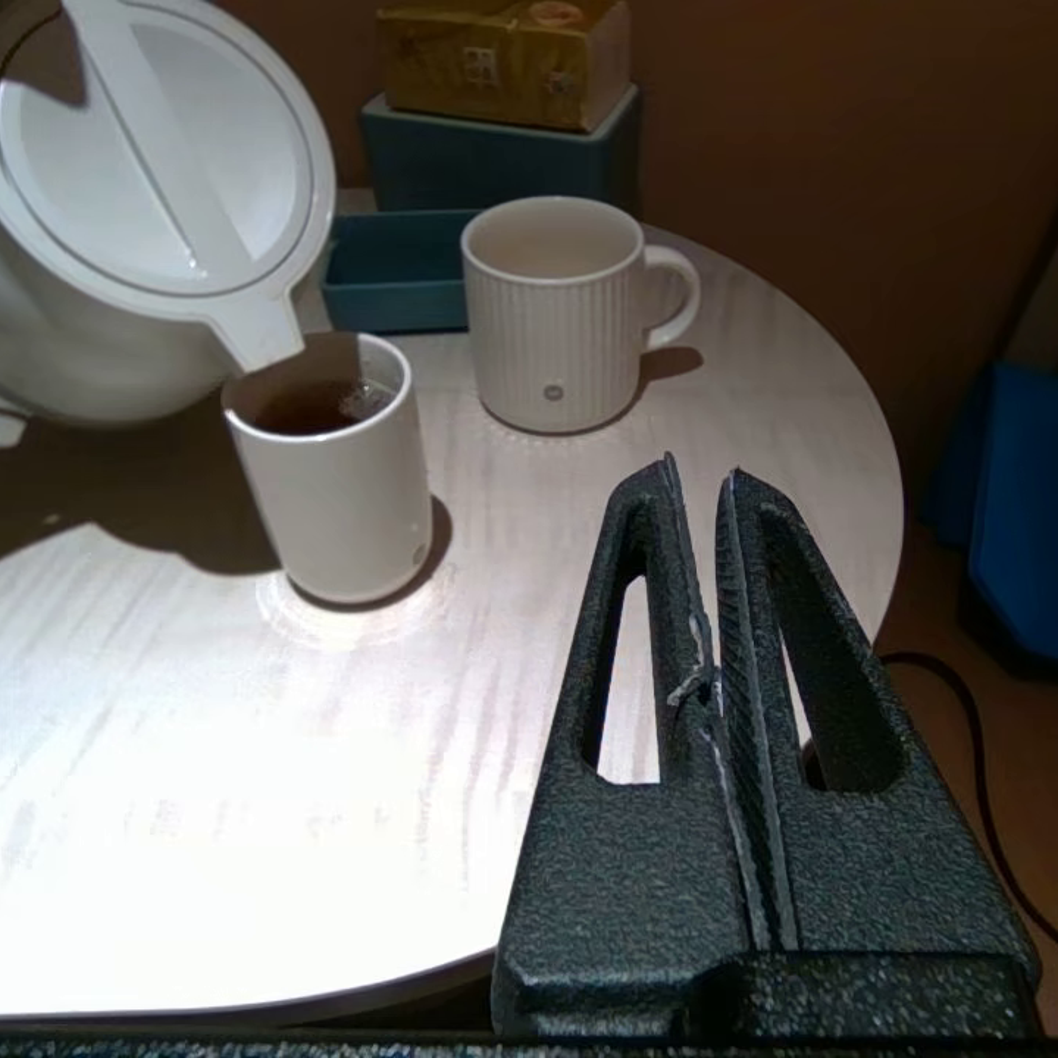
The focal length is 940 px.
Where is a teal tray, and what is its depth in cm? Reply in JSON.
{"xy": [398, 266], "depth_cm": 59.0}
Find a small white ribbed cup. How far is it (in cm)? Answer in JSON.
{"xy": [554, 338], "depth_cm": 45.3}
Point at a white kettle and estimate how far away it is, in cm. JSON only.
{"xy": [118, 222], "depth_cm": 28.6}
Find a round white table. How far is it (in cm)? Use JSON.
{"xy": [134, 763], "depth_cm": 35.7}
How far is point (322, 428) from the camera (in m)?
0.40
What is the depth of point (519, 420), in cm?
49.3
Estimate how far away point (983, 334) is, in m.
0.83
